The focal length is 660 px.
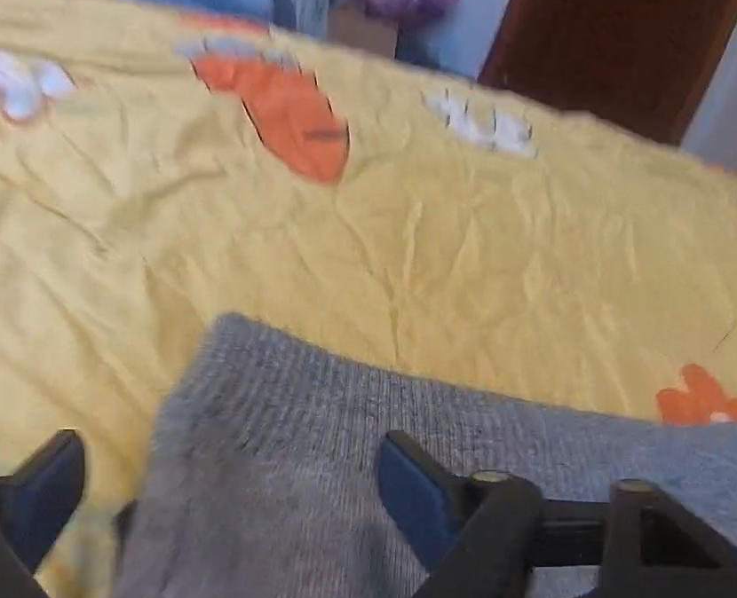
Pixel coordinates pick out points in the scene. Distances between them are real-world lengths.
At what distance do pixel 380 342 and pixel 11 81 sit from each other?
0.227 m

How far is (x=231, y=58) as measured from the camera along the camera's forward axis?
0.431m

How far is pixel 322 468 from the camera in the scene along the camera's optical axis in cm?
19.4

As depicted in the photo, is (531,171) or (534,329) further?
(531,171)

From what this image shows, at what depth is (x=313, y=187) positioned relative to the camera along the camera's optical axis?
33.7cm

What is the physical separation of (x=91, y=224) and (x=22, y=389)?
0.303 ft

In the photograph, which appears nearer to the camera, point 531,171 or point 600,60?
point 531,171

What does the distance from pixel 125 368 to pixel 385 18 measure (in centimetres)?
182.7

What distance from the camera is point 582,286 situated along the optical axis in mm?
367

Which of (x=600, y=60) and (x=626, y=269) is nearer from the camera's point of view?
(x=626, y=269)

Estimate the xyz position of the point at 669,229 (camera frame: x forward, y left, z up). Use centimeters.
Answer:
(47.4, -23.4, 5.1)

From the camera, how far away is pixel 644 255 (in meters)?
0.425

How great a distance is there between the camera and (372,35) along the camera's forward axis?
1.807 m

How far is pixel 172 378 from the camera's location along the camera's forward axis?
21.0cm

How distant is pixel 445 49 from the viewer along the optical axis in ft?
7.313

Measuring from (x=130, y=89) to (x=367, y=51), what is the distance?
61.78 inches

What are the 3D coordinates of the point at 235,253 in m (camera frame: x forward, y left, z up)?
(0.276, 0.056, 0.019)

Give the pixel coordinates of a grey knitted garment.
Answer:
[641, 466]
